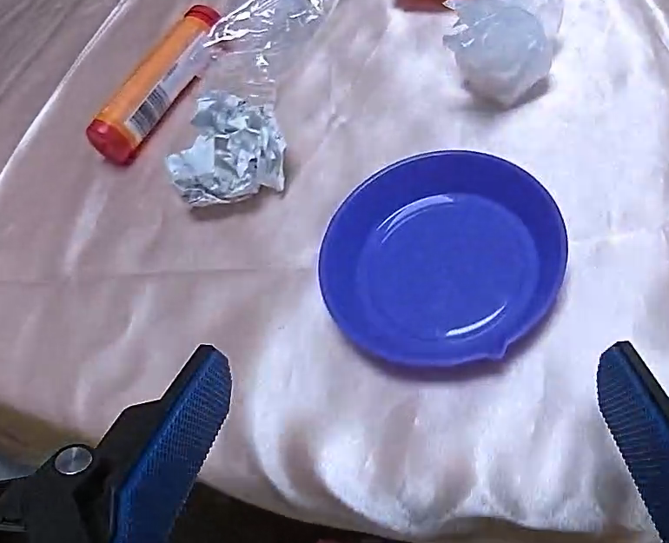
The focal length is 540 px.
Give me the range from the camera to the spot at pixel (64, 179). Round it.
0.27 m
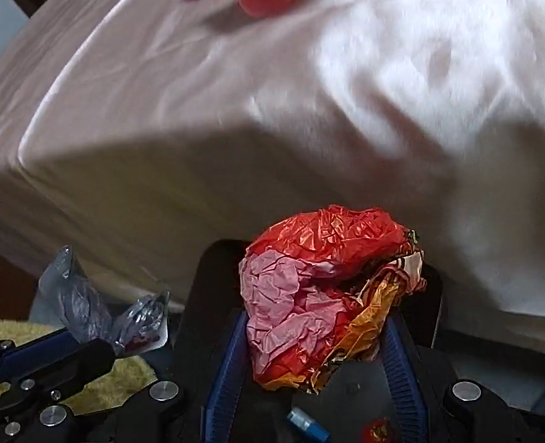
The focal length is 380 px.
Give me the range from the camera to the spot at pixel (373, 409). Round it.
0.39 m
